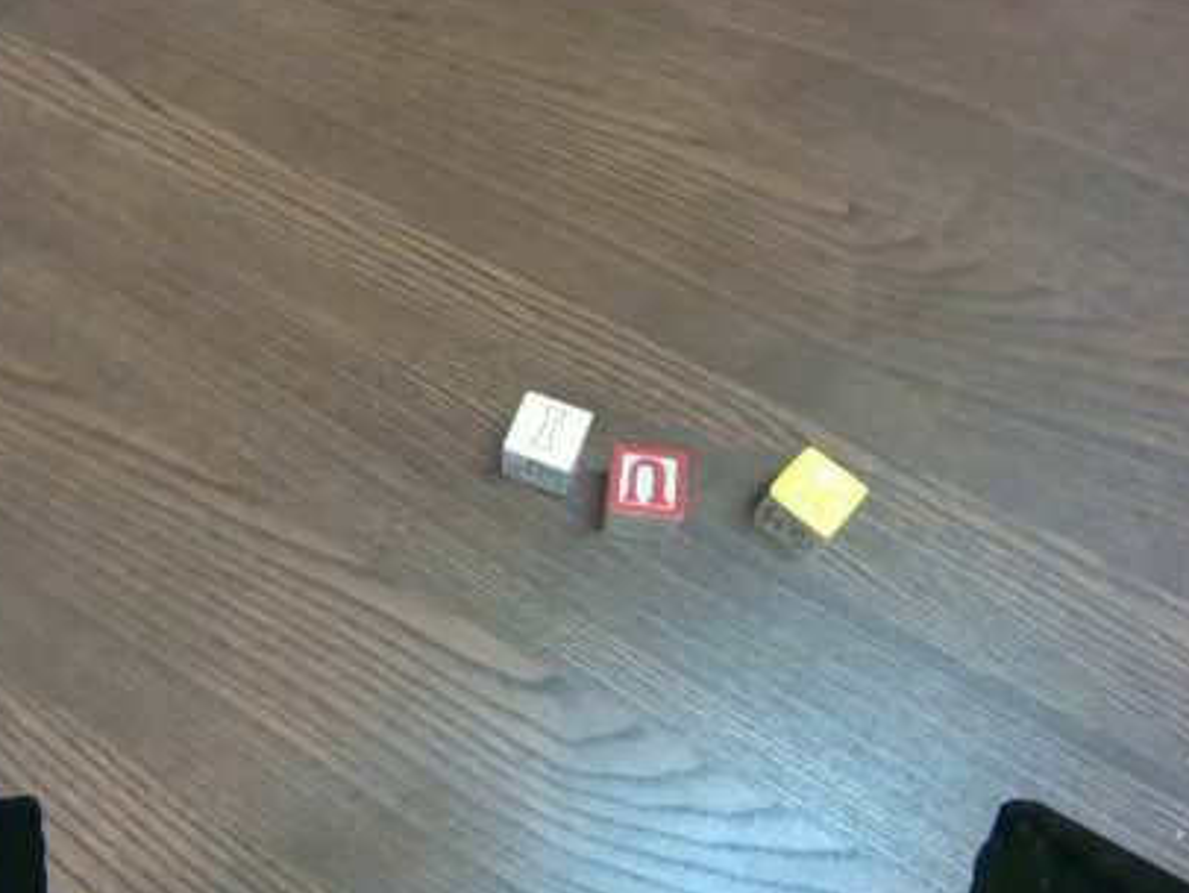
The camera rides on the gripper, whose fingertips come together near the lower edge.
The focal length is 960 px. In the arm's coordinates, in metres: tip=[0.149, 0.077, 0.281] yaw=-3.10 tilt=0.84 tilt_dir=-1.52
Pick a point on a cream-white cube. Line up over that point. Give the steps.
Cream-white cube: at (541, 456)
Where the gripper would land: (476, 884)
Offset right in the image ≈ 0.026 m
Offset up in the image ≈ 0.165 m
Image right, in the arm's axes = (cos(yaw), sin(yaw)) = (cos(-3.10), sin(-3.10)) = (-0.999, -0.042)
Image up, in the arm's axes = (-sin(yaw), cos(yaw)) = (0.042, -0.999)
Move = offset right * image right + offset up * image up = 0.026 * (-0.999, -0.042) + 0.165 * (0.042, -0.999) = (-0.019, -0.166) m
New position = tip + move = (0.149, 0.077) + (-0.019, -0.166) = (0.130, -0.089) m
Distance to move = sqrt((-0.019)^2 + (-0.166)^2) = 0.167 m
Already lined up (within 0.02 m)? 0.167 >= 0.02, so no
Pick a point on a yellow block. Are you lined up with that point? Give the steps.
Yellow block: at (814, 489)
Where the gripper would land: (476, 884)
Offset right in the image ≈ 0.135 m
Offset up in the image ≈ 0.150 m
Image right, in the arm's axes = (cos(yaw), sin(yaw)) = (cos(-3.10), sin(-3.10)) = (-0.999, -0.042)
Image up, in the arm's axes = (-sin(yaw), cos(yaw)) = (0.042, -0.999)
Move = offset right * image right + offset up * image up = 0.135 * (-0.999, -0.042) + 0.150 * (0.042, -0.999) = (-0.129, -0.156) m
New position = tip + move = (0.149, 0.077) + (-0.129, -0.156) = (0.020, -0.079) m
Distance to move = sqrt((-0.129)^2 + (-0.156)^2) = 0.202 m
Lined up (within 0.02 m)? 0.202 >= 0.02, so no
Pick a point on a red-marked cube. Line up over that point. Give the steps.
Red-marked cube: at (644, 509)
Where the gripper would land: (476, 884)
Offset right in the image ≈ 0.067 m
Offset up in the image ≈ 0.141 m
Image right, in the arm's axes = (cos(yaw), sin(yaw)) = (cos(-3.10), sin(-3.10)) = (-0.999, -0.042)
Image up, in the arm's axes = (-sin(yaw), cos(yaw)) = (0.042, -0.999)
Move = offset right * image right + offset up * image up = 0.067 * (-0.999, -0.042) + 0.141 * (0.042, -0.999) = (-0.061, -0.144) m
New position = tip + move = (0.149, 0.077) + (-0.061, -0.144) = (0.088, -0.067) m
Distance to move = sqrt((-0.061)^2 + (-0.144)^2) = 0.156 m
Already lined up (within 0.02 m)? 0.156 >= 0.02, so no
